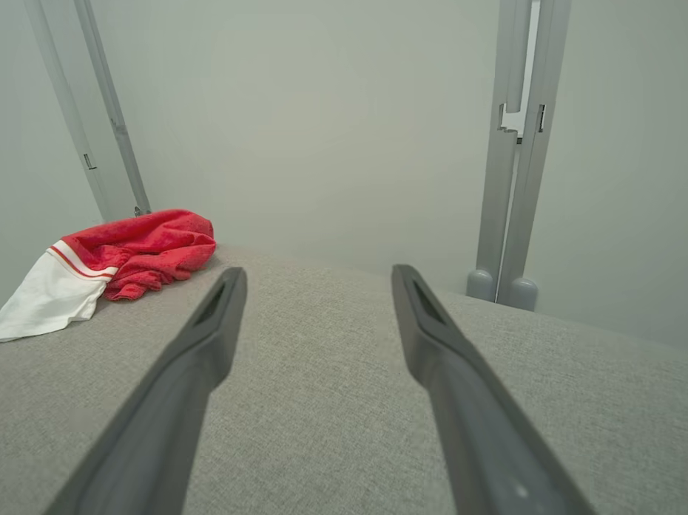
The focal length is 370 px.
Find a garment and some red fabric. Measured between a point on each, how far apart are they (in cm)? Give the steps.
Garment: pixel (129, 255), depth ≈ 42.2 cm
Red fabric: pixel (159, 246), depth ≈ 43.5 cm
Gap across the image ≈ 3.1 cm
Depth gap = 43.5 − 42.2 = 1.3 cm
Distance = √(gap across the image² + depth gap²) = √(3.1² + 1.3²) = 3.4 cm
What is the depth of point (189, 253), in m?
0.421
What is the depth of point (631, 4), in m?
0.385
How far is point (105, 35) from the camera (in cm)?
96.1
